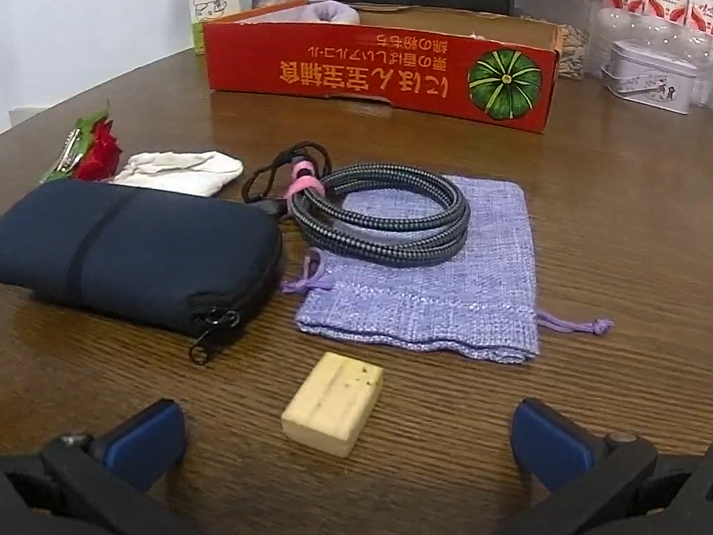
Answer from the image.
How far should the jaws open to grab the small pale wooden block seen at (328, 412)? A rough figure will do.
About 2 centimetres across.
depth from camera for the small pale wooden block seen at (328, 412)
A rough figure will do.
The camera is 15 centimetres from the small pale wooden block seen at (328, 412).
